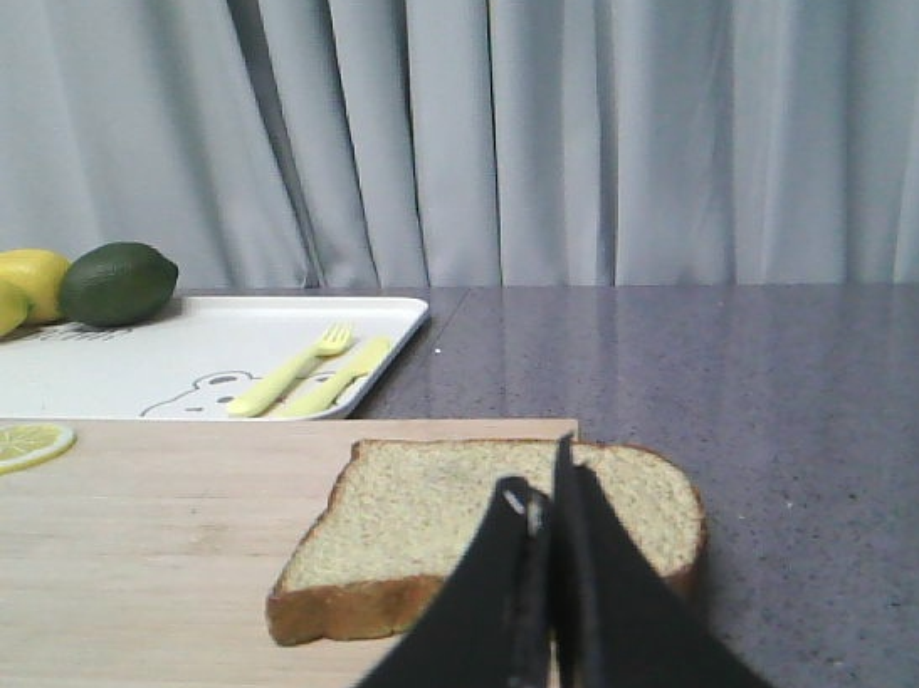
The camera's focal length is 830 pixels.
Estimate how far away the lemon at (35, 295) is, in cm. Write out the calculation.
Physical size ≈ 5.9 cm
Endpoints: (35, 249), (35, 323)
Size in pixels = 323 − 249 = 74 px
Depth = focal length × physical size / size in pixels = 830 × 5.9 / 74 = 66.2 cm
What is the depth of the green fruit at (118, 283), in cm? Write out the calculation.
Physical size ≈ 6.6 cm
Endpoints: (118, 242), (118, 324)
Size in pixels = 324 − 242 = 82 px
Depth = focal length × physical size / size in pixels = 830 × 6.6 / 82 = 66.8 cm
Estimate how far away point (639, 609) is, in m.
0.078
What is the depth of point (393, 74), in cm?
73.1
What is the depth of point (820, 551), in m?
0.334
